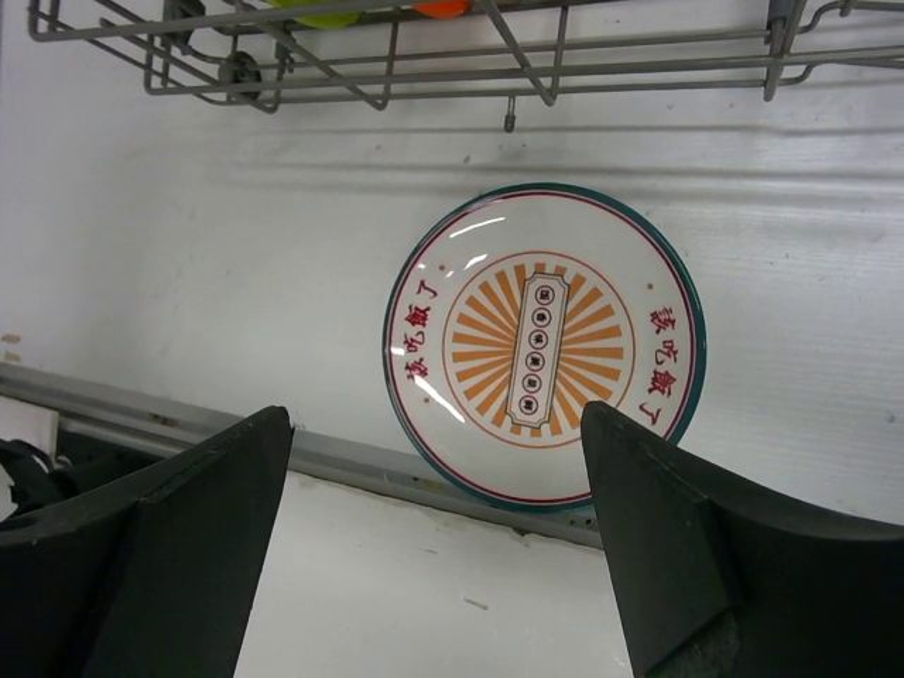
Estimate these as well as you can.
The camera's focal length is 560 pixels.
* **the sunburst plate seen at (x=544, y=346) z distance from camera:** 13.6 in.
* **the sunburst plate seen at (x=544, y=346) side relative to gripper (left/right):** Right.
